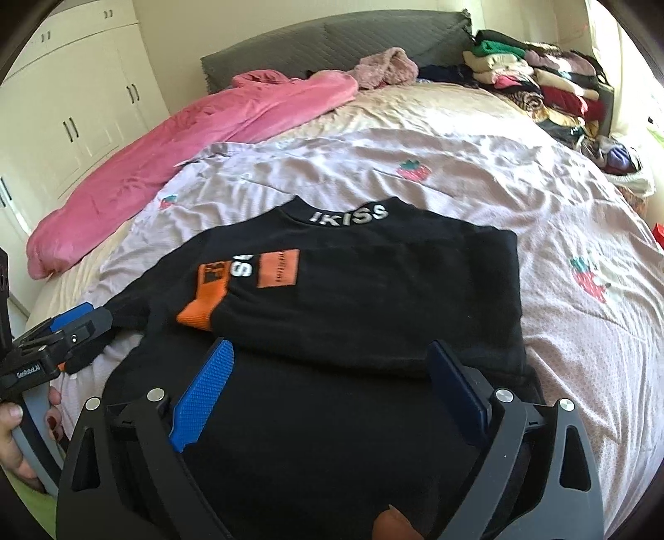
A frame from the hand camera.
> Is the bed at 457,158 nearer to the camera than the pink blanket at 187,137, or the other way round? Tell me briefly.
That's the bed.
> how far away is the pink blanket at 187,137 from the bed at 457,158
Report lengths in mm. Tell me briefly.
~786 mm
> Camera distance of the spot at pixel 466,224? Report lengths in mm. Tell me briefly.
252 mm, roughly.
